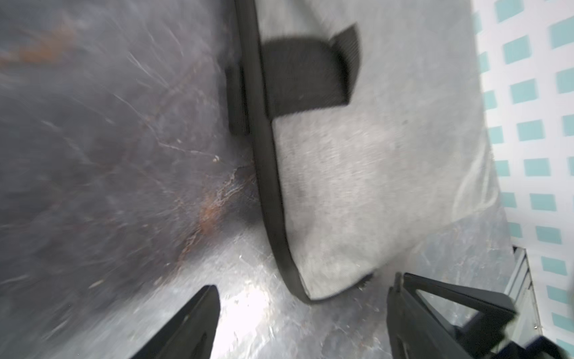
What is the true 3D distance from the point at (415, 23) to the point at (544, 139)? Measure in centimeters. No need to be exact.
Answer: 34 centimeters
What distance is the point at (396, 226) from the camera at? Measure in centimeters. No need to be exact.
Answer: 17 centimeters
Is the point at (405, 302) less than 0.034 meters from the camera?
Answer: No
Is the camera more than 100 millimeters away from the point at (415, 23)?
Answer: Yes
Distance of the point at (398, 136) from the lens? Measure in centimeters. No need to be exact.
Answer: 17 centimeters
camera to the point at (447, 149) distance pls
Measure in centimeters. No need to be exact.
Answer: 21 centimeters
